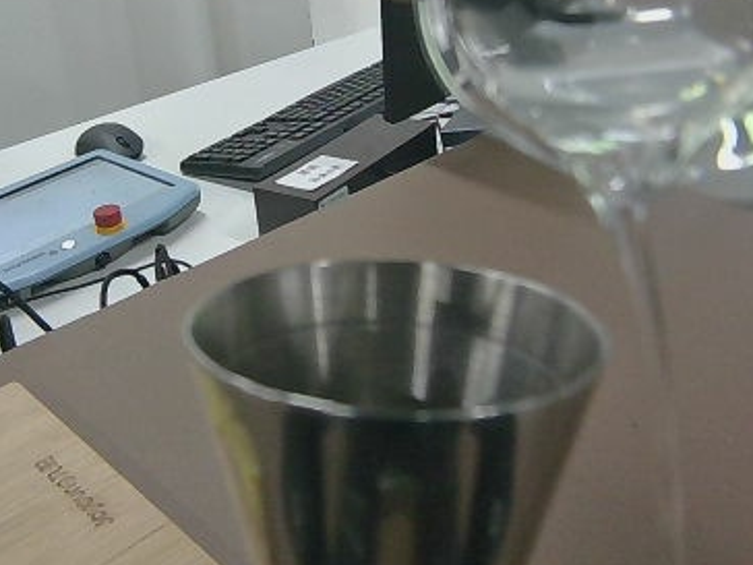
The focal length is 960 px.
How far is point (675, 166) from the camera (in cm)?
11.6
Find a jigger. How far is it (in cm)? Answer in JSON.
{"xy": [396, 437], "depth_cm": 8.8}
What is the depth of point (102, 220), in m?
0.981
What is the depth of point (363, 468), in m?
0.090
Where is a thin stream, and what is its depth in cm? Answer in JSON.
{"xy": [644, 340], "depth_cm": 58.6}
